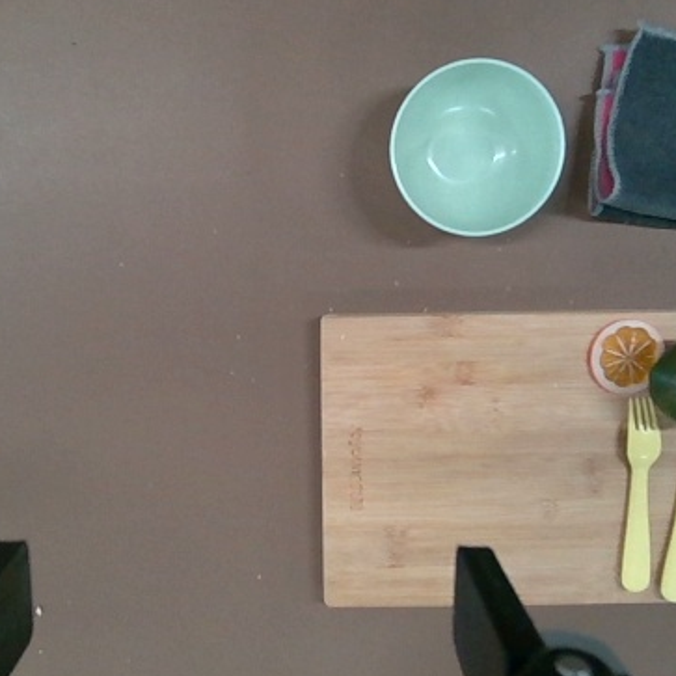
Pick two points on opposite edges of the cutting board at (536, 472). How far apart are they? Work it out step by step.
True size ≈ 23.7 cm
Endpoints: (534, 312), (538, 603)
Apparent size = √((538 − 534)² + (603 − 312)²) = 291 px
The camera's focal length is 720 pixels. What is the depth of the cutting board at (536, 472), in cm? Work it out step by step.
Distance from the camera = focal length × true size / apparent size = 720 × 23.7 / 291 = 58.6 cm
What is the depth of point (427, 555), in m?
0.574
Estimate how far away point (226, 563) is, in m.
0.593
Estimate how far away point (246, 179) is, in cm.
55.2
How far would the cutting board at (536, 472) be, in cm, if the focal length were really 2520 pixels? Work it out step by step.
Distance from the camera = focal length × true size / apparent size = 2520 × 23.7 / 291 = 205.2 cm
